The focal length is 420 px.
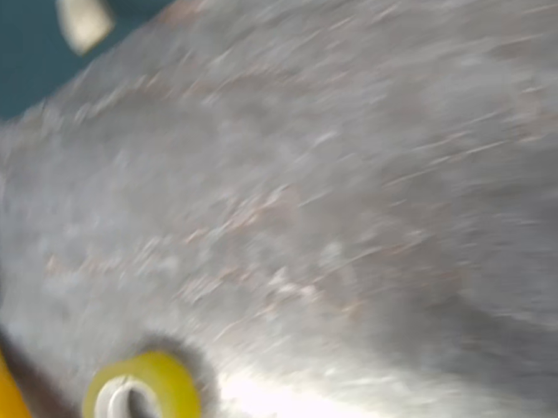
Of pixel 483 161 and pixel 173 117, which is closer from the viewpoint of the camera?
pixel 483 161

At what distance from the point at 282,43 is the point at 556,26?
10.1 cm

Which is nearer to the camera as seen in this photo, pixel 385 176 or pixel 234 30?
pixel 385 176

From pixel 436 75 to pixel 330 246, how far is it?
0.234 feet

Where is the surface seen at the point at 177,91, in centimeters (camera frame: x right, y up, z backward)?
(-4.4, 4.7, -19.9)

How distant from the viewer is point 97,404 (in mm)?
186

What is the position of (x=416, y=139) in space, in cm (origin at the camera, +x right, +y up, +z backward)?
(5.2, 2.4, -15.7)

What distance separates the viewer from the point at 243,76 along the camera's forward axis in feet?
0.613

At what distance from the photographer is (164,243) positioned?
0.198m

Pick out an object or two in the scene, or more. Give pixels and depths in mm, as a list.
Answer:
- white core [141,415]: 198 mm

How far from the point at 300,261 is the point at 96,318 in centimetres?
11.0

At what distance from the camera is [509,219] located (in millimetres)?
142

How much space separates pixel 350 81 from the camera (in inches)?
6.61

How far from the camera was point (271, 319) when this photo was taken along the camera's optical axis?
0.175 m

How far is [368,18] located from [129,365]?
0.165m

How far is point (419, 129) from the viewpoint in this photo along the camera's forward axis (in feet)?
0.513

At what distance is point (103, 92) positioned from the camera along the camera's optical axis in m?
0.216

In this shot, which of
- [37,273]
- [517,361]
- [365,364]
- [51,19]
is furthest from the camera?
[37,273]
